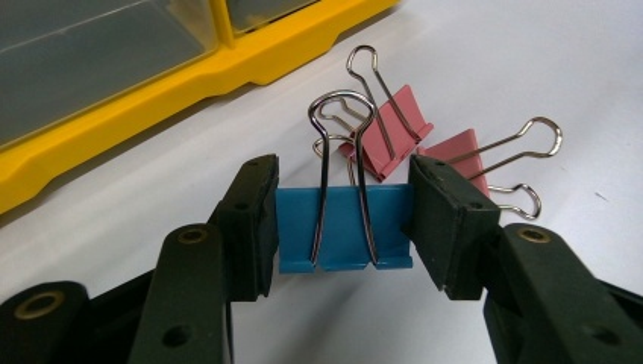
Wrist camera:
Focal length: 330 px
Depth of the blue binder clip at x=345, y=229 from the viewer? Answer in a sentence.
The camera is 9.5 cm from the blue binder clip at x=345, y=229.
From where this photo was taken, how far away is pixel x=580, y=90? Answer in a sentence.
The camera is 19.0 cm from pixel x=580, y=90.
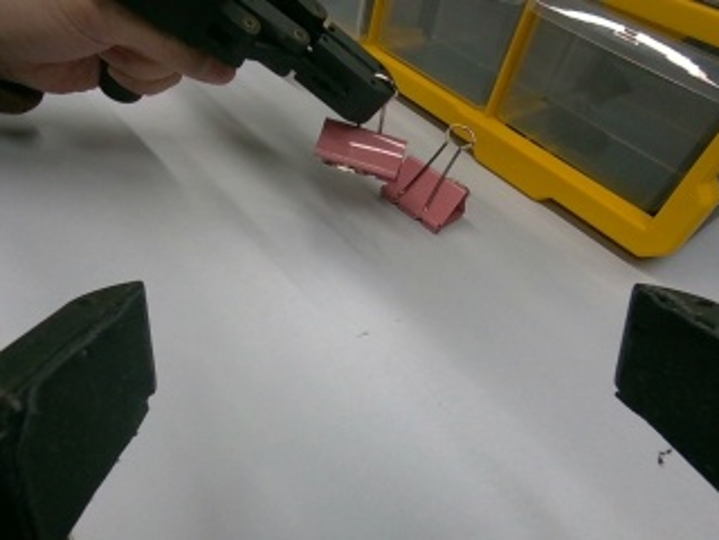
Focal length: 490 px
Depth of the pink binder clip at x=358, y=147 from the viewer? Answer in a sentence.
The camera is 24.2 cm from the pink binder clip at x=358, y=147.
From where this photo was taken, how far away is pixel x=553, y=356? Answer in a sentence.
The camera is 21.6 cm from pixel x=553, y=356.
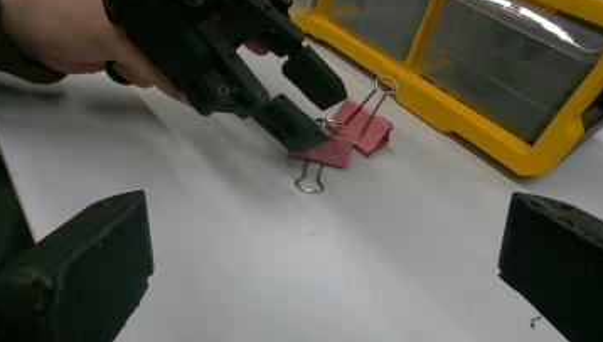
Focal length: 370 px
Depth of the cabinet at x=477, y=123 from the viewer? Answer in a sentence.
The camera is 27.6 cm from the cabinet at x=477, y=123.
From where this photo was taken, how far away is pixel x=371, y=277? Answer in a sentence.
The camera is 18.9 cm from pixel x=371, y=277.
